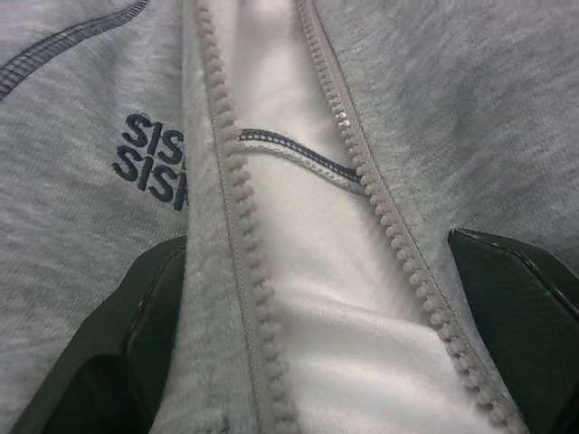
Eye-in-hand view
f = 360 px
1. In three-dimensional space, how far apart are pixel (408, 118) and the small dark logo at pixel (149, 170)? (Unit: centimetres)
~7.7cm.
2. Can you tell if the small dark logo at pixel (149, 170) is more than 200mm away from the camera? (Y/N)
N.
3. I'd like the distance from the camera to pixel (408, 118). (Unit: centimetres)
~10.8cm.
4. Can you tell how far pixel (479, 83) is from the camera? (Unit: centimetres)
~9.5cm.
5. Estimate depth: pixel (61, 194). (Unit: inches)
~3.2in.
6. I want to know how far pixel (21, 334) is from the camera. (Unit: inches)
~2.6in.
